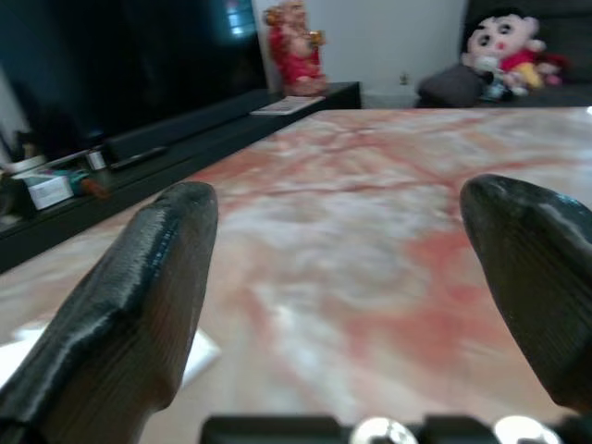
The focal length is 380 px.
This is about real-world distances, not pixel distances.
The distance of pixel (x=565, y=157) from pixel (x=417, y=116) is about 263 millimeters.
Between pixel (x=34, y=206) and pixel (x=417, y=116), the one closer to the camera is pixel (x=417, y=116).
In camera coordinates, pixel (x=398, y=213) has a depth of 348 millimeters.
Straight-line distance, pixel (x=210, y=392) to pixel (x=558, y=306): 186 millimeters.
